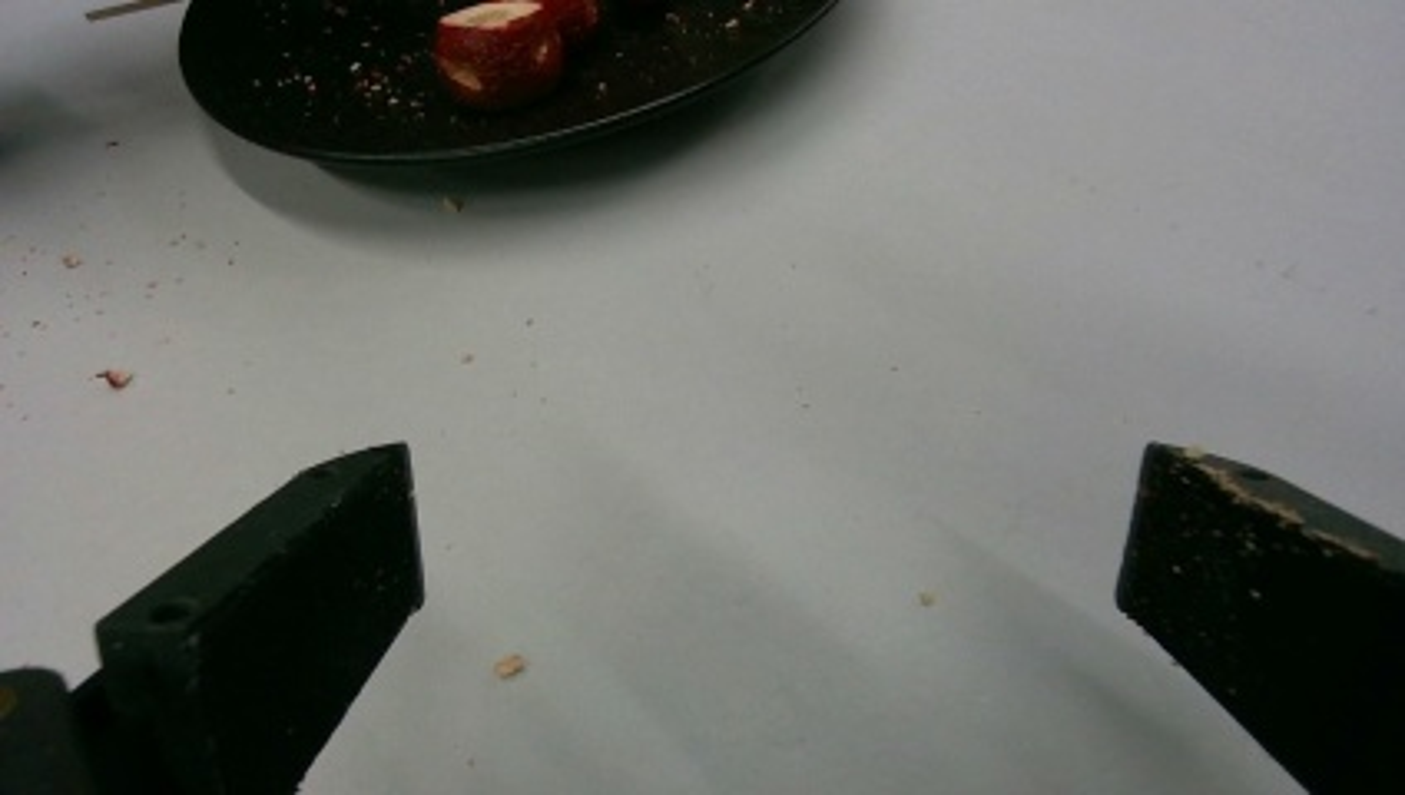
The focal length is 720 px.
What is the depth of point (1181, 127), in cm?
16.9
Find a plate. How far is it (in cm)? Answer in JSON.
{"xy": [333, 101], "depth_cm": 19.4}
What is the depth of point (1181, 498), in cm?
7.6
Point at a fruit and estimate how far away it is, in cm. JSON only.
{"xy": [498, 51], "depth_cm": 17.2}
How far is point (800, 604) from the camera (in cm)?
11.8
